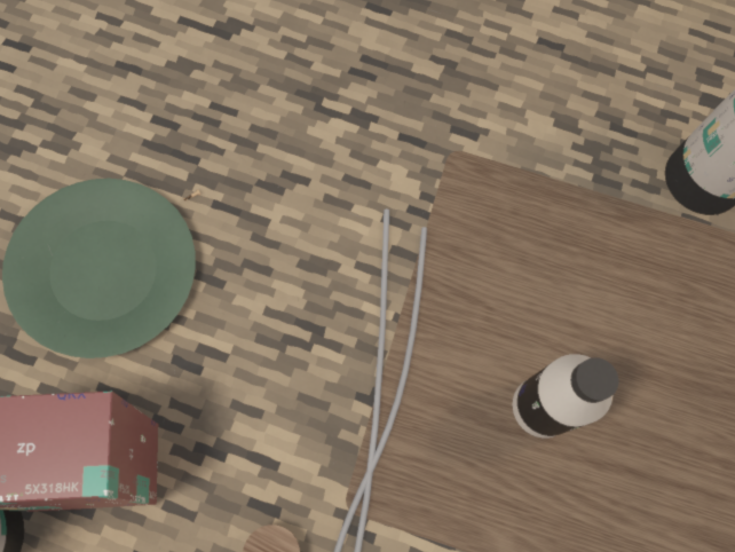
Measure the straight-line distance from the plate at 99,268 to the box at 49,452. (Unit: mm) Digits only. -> 239
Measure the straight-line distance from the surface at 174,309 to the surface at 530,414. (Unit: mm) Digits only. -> 309
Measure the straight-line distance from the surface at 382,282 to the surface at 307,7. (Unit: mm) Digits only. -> 302
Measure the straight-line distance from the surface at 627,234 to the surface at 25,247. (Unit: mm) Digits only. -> 546
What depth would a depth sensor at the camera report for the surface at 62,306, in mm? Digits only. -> 668
